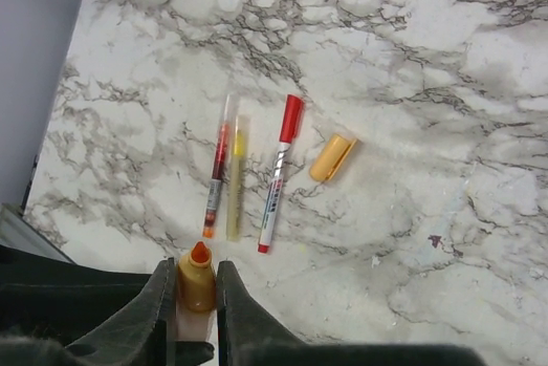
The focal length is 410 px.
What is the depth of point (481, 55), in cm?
28.5
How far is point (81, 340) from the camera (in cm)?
8.0
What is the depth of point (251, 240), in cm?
38.8
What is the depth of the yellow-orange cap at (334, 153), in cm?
31.5
